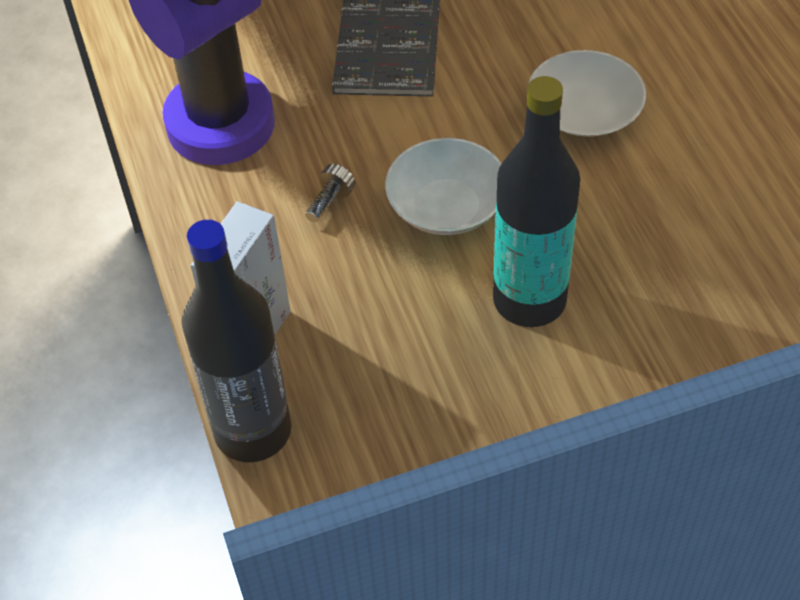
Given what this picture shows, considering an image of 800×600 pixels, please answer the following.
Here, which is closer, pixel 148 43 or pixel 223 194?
pixel 223 194

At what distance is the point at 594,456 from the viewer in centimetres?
82.3

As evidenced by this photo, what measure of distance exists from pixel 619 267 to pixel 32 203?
4.143 feet

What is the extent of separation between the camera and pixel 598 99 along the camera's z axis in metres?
1.548

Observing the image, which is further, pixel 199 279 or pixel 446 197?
pixel 446 197

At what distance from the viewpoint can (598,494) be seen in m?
0.868

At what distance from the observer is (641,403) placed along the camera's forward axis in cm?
82.2

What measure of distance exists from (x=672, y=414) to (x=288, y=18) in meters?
0.976

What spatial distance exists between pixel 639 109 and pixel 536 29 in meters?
0.193

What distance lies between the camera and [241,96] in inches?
58.57

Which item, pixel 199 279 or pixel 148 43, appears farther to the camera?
pixel 148 43

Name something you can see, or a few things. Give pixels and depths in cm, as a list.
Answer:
- bowl (444, 185): 148.0 cm

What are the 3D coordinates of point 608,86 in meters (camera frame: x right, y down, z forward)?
(0.239, -0.245, 1.557)

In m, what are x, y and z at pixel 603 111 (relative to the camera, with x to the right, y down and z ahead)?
(0.230, -0.213, 1.536)

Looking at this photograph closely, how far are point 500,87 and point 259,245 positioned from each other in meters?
0.441

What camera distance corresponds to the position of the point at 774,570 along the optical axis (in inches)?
43.40

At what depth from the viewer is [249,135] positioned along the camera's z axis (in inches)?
58.84

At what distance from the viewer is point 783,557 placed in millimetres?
1085
